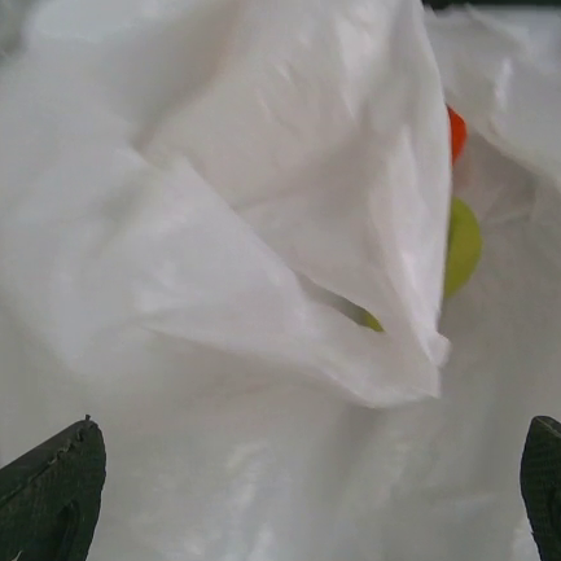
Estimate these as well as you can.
Q: how much further does the gripper need to advance to be level with the yellow-green fruit near 461,246
Use cm. Roughly is fine.
A: 18cm ahead.
Q: Compared with the jaws, is the yellow-green fruit near 461,246 on the left or the right?
A: The yellow-green fruit near 461,246? right.
